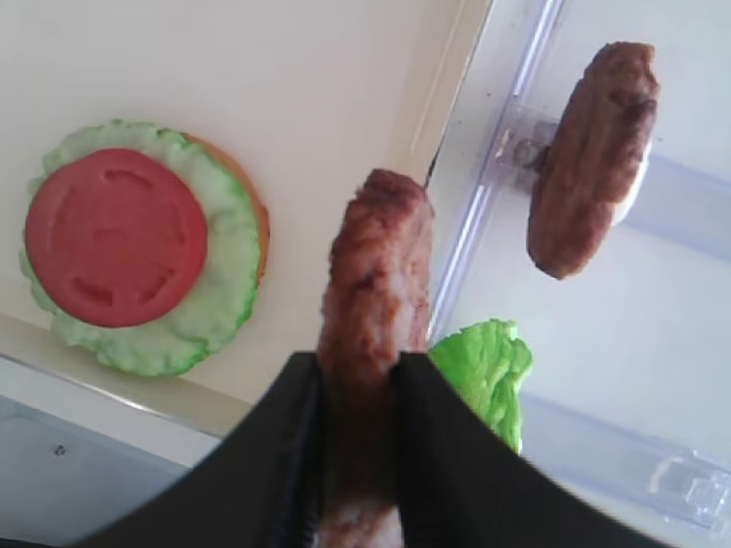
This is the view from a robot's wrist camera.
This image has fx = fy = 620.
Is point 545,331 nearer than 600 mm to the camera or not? Yes.
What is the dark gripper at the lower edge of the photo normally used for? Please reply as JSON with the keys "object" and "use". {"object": "gripper", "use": "grasping and moving objects"}
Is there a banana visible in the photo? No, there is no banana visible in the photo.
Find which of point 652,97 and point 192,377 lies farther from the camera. point 192,377
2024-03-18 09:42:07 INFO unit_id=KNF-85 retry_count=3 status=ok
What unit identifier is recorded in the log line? KNF-85
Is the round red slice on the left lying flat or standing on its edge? Lying flat
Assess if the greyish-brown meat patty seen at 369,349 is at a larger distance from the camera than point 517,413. No.
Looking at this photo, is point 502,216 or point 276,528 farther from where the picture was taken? point 502,216
